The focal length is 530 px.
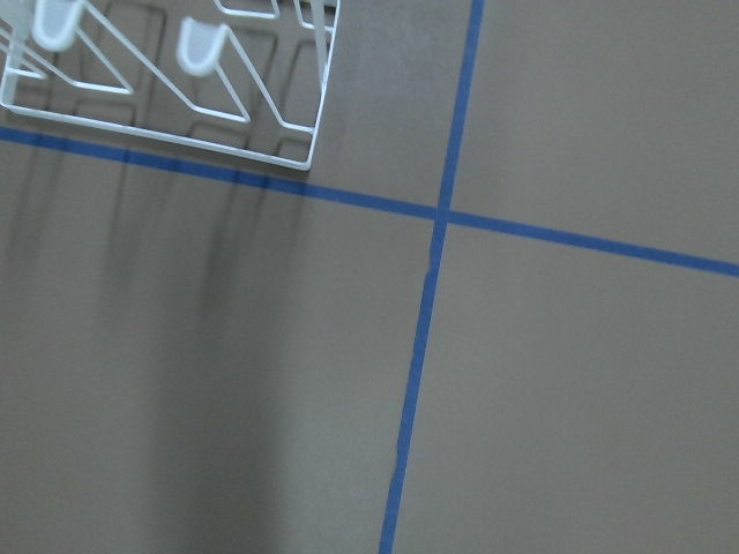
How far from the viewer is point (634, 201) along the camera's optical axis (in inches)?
16.70

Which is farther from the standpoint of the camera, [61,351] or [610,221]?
[610,221]

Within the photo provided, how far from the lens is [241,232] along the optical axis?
0.403 meters

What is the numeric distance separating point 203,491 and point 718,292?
428 mm

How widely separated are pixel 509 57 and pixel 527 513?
355 millimetres

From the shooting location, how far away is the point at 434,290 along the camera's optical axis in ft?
1.348

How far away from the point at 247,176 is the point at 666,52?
350mm

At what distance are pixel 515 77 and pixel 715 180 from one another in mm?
182

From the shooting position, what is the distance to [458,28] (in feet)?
1.377

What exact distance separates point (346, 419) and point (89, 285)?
21.5 cm

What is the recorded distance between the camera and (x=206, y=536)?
0.391m

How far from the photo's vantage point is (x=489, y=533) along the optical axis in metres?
0.405

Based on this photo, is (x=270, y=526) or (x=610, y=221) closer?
(x=270, y=526)

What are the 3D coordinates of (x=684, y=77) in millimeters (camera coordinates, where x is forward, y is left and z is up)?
(430, -253, 160)

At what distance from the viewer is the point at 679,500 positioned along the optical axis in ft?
1.365

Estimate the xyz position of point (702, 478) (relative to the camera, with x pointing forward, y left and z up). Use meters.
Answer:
(0.418, -0.261, -0.160)

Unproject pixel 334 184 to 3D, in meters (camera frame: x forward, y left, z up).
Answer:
(0.409, 0.028, 0.070)

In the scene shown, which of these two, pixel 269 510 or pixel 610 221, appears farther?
pixel 610 221

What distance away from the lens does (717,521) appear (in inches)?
16.43

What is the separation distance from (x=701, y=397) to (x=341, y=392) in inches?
11.19

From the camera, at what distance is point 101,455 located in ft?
1.277
